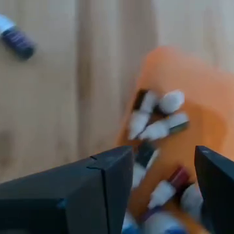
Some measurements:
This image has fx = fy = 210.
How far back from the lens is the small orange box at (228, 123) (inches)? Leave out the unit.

8.5

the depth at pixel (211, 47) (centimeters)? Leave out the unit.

22.9

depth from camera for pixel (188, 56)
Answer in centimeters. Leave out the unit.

22.5

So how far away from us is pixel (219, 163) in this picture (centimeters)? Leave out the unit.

7.7

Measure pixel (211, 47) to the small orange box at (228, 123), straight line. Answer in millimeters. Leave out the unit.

90

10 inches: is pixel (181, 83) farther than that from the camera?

No.

